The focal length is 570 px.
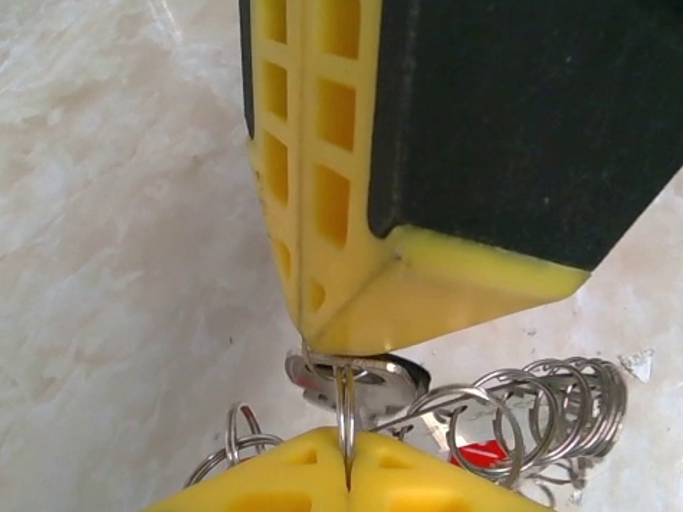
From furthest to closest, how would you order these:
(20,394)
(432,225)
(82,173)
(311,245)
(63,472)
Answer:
(82,173) → (20,394) → (63,472) → (311,245) → (432,225)

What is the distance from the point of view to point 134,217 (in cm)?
33.8

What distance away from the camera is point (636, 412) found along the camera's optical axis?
23.3 cm

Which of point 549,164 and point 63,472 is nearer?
point 549,164

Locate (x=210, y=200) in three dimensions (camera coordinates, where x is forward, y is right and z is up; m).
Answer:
(0.336, -0.077, 0.033)

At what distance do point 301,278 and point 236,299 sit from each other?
0.215 m

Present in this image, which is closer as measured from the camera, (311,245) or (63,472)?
(311,245)

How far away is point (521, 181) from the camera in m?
0.063

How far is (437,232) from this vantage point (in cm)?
6.1

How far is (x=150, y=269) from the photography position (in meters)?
0.315

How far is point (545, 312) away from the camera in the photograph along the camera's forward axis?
0.863ft

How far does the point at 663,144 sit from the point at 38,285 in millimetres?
331

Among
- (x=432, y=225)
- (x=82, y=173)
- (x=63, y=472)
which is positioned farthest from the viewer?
(x=82, y=173)

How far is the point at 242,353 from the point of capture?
278 millimetres

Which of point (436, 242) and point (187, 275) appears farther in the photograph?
point (187, 275)

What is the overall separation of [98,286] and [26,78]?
22.5cm

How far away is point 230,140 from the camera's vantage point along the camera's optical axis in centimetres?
36.1

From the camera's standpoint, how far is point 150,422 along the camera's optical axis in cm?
26.6

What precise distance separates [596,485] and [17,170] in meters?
0.384

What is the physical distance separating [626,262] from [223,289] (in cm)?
20.2

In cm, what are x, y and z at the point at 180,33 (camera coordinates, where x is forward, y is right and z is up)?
(43.5, -12.4, 17.1)

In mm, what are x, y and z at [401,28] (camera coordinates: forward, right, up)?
(51, 6, 21)

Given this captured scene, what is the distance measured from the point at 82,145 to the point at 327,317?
357 mm
